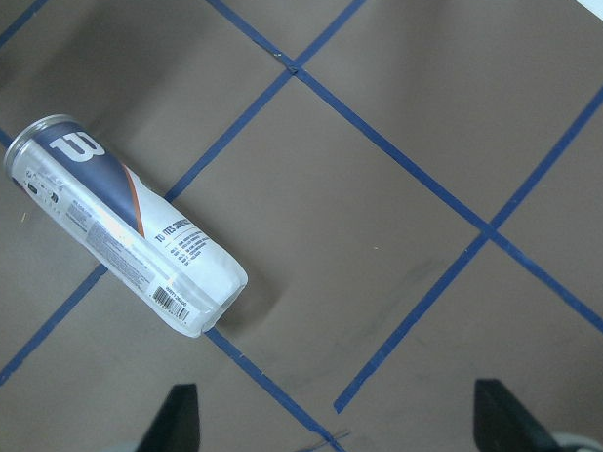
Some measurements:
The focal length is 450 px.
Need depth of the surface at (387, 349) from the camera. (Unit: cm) 40.5 centimetres
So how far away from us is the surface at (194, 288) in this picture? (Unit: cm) 34.1 centimetres
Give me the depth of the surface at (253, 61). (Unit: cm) 44.1 centimetres
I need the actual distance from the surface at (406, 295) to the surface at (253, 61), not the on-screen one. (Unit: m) 0.265 metres
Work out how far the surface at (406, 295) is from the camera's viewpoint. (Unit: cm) 41.1 centimetres
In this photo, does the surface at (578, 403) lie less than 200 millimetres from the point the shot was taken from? nope
